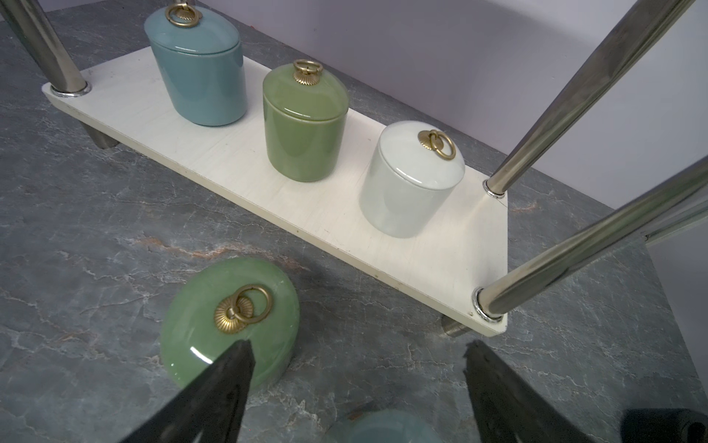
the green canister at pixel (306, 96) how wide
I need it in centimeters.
7.0 centimeters
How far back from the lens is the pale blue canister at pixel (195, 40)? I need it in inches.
8.3 inches
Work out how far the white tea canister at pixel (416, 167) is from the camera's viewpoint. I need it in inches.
7.4 inches
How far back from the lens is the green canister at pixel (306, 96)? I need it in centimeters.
20.2 centimeters
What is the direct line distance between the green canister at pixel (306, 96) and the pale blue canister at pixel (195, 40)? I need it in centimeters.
10.8 centimeters
